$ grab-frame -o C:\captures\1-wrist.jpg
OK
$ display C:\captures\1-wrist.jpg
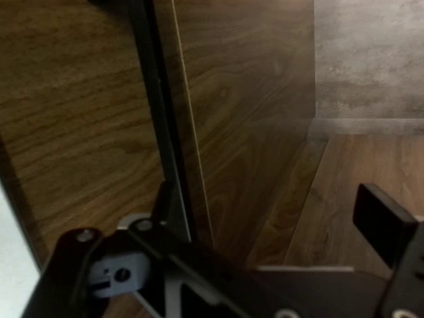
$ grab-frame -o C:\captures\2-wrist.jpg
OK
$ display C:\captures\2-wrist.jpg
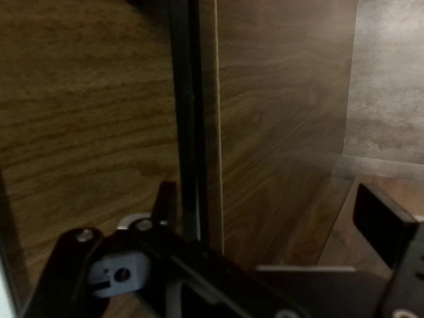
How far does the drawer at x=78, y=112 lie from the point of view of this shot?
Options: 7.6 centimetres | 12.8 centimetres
12.8 centimetres
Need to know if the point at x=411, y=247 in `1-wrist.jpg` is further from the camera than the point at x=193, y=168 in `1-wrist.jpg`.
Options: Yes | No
No
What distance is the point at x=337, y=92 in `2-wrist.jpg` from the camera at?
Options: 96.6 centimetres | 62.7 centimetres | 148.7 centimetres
62.7 centimetres
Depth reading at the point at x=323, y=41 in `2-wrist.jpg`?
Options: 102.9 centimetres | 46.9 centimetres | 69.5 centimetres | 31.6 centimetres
46.9 centimetres
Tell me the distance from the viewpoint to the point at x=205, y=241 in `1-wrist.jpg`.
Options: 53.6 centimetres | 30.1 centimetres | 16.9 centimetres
30.1 centimetres
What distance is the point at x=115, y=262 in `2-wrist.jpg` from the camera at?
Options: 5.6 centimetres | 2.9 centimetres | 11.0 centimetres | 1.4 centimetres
11.0 centimetres
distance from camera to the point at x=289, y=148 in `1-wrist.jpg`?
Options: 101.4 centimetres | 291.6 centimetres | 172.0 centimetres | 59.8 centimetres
59.8 centimetres
